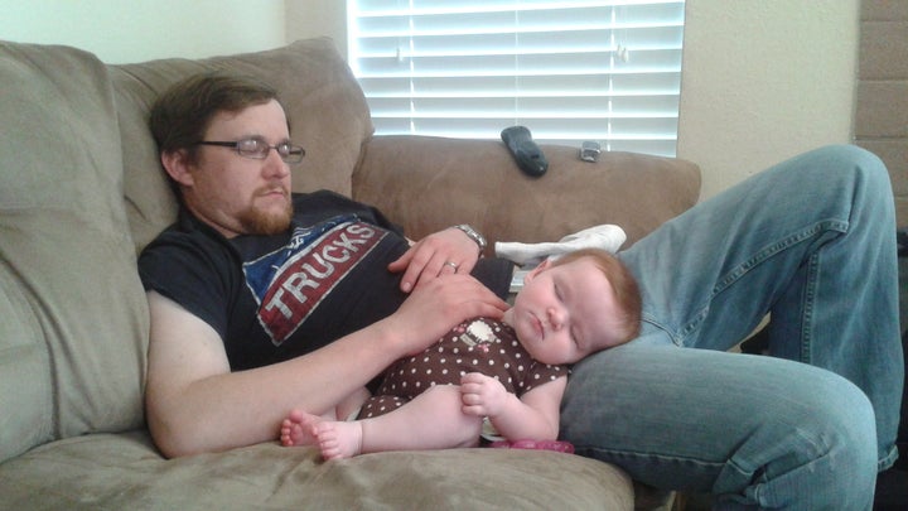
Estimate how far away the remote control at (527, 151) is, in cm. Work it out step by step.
Opposite edges: (509, 126), (540, 177)
True size across the line of sight ~ 15.6 cm
Apparent size = sqrt((540 - 509)**2 + (177 - 126)**2) = 60 px
Focal length ~ 800 px
Depth = focal length * true size / apparent size = 800 * 15.6 / 60 = 208.0 cm
